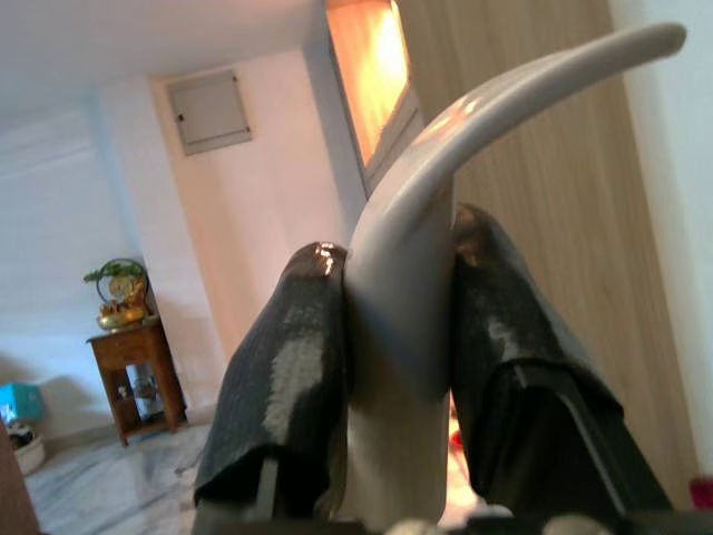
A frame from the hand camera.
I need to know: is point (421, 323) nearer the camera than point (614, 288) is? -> Yep.
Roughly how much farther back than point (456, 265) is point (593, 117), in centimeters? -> Approx. 82.7 cm.
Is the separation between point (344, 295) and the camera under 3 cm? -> Nope.
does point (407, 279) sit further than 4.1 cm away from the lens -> Yep.
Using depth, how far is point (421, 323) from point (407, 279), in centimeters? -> Approx. 0.9 cm.
